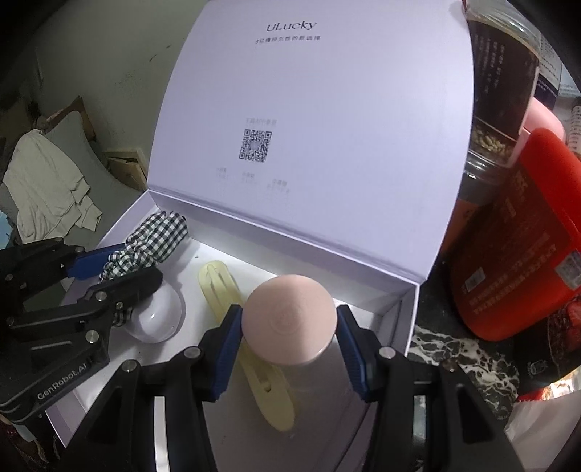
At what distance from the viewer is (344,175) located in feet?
0.339

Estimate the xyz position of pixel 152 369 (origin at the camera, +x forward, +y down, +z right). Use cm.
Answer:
(6.6, 4.6, -5.3)

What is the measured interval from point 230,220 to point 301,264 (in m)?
0.053

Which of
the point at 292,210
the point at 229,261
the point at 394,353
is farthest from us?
the point at 229,261

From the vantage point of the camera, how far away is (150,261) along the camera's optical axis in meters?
0.128

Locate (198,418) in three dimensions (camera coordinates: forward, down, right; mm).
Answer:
(47, 48, -26)

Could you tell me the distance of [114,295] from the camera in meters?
0.094

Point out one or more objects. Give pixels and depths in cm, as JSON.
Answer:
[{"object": "pink round sponge", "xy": [288, 319], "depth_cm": 10.8}]

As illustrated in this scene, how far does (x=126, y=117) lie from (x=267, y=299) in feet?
2.436

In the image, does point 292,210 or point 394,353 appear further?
point 292,210

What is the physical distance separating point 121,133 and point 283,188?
0.813 metres

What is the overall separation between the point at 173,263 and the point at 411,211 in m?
0.189

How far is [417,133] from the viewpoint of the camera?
0.273 feet

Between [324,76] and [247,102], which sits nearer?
[324,76]

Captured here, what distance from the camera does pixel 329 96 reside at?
9.4cm

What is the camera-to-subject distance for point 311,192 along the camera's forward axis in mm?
112

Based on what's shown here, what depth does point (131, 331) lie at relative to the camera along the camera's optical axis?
0.123 meters

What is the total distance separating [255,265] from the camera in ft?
0.570
